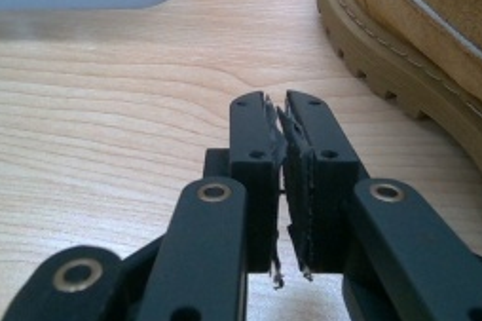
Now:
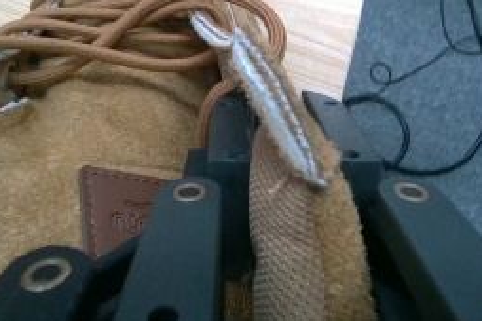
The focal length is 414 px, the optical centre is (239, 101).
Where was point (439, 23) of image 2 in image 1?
out of view
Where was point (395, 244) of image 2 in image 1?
on the gripper
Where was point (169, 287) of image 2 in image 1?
on the gripper
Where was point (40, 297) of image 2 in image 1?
on the gripper
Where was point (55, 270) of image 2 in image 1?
on the gripper
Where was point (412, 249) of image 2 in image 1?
on the gripper
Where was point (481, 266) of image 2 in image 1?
on the gripper
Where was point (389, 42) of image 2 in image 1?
out of view
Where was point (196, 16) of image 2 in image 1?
out of view
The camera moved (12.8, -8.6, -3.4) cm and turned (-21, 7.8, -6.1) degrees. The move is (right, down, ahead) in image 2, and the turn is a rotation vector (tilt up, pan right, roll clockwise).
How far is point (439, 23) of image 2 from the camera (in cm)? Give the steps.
In image 1: out of view, so can't triangulate
Estimated depth ≈ 100.5 cm
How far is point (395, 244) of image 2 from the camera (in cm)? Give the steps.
In image 1: it moves with the camera, so can't triangulate
Estimated depth ≈ 6.3 cm
